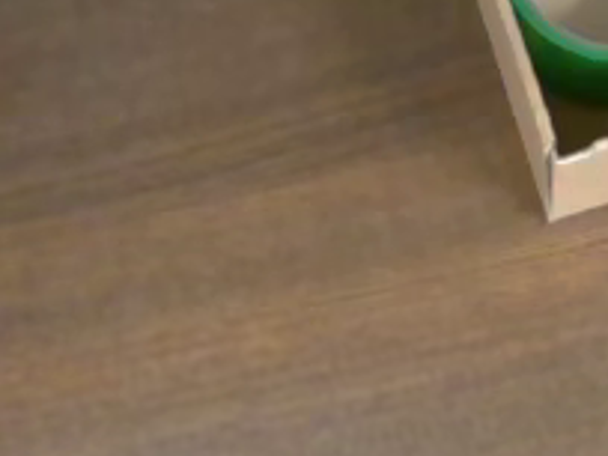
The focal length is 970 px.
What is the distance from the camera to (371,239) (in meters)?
0.419

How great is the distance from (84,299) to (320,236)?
0.107 meters

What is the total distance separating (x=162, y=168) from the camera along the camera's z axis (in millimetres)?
452

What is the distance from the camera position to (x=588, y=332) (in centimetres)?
38.6

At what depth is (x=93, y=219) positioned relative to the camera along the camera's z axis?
0.455 m

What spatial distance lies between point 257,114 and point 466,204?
10.3 centimetres

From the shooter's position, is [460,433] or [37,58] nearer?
[460,433]

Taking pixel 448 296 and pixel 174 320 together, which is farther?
pixel 174 320

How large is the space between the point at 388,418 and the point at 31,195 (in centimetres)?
19.1

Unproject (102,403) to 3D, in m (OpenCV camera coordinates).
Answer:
(-0.083, 0.075, 0.434)

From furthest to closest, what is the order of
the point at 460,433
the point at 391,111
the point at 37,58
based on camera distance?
the point at 37,58, the point at 391,111, the point at 460,433

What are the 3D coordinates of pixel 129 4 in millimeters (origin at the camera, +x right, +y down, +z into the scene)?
(-77, -102, 476)

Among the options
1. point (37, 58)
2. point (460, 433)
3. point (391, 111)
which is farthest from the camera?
point (37, 58)

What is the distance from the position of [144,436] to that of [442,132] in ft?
0.594

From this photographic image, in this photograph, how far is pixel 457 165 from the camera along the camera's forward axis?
0.417 meters

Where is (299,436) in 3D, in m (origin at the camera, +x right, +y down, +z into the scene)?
(-0.001, 0.087, 0.408)

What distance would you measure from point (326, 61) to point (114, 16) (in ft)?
0.338

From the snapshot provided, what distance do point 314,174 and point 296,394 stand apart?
0.314ft

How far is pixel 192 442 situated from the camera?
0.420 metres

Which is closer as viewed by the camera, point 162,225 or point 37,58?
point 162,225

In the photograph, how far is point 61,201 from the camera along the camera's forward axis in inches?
18.16

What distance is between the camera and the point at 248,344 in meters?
0.423

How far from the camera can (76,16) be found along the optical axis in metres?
0.482
